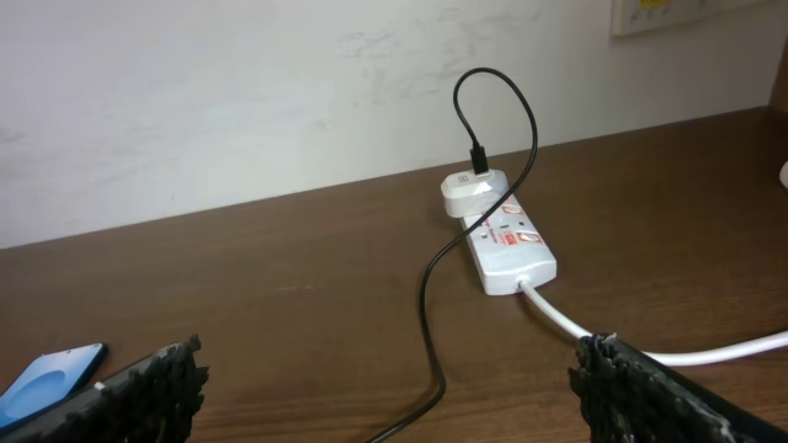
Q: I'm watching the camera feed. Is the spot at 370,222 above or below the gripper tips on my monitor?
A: above
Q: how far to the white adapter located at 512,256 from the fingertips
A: 27.7 centimeters
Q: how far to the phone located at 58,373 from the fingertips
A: 41.5 centimeters
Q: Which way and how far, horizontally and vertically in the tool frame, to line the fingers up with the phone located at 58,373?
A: 30.3 centimeters left, 20.5 centimeters down
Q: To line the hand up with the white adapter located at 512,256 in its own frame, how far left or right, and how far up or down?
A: 10.6 centimeters right, 10.3 centimeters down
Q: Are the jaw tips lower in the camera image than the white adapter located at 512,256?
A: yes
